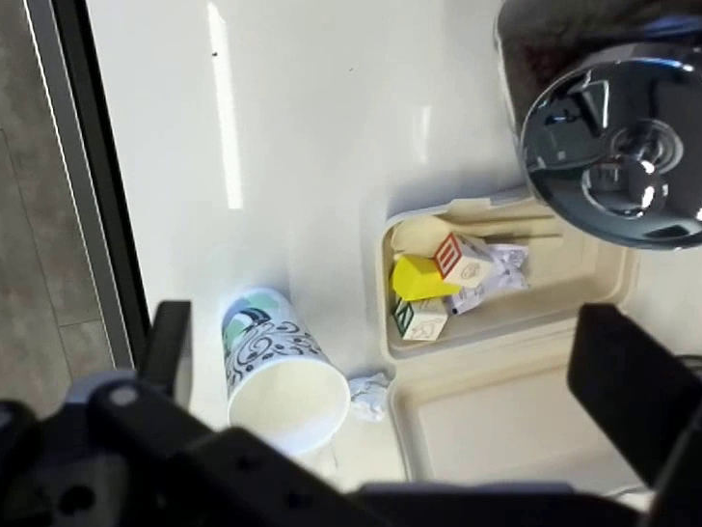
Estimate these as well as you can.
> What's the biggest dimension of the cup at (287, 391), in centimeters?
~12.2 centimetres.
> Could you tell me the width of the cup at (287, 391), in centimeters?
~7.6 centimetres.
